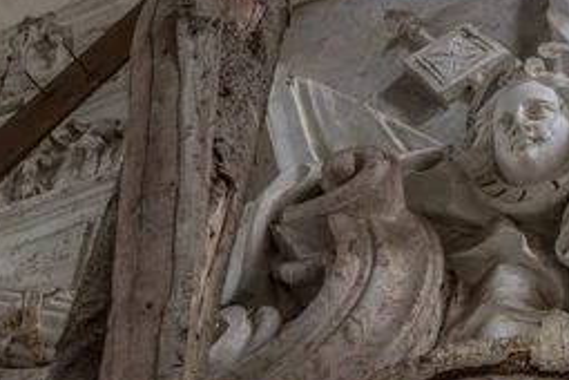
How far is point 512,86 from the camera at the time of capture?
299 centimetres

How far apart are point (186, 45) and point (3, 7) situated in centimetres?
255

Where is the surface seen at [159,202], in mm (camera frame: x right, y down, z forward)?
(-115, 11, 1813)

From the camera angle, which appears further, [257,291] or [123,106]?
[123,106]

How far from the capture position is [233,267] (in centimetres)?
296

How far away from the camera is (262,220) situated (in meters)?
2.97

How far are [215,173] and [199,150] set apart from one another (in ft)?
0.13

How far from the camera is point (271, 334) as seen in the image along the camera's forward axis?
2.70m

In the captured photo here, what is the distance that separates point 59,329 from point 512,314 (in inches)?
29.6

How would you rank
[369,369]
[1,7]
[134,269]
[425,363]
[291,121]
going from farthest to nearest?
[1,7] > [291,121] > [369,369] > [425,363] > [134,269]

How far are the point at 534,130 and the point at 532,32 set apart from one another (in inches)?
28.1

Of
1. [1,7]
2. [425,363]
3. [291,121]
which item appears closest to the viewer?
[425,363]

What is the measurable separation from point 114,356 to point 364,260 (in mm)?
1121

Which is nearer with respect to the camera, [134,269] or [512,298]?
[134,269]

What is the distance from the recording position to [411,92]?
11.7 ft

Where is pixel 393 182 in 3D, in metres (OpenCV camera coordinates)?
(0.16, -0.01, 2.87)

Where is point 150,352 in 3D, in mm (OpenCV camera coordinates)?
(-111, 135, 1639)

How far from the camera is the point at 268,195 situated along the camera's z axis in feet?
9.93

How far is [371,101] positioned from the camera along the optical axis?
11.8ft

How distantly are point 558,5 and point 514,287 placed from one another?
3.01 ft

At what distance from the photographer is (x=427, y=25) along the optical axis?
12.4 ft

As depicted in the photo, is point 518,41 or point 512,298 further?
point 518,41

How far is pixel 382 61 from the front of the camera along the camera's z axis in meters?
3.73
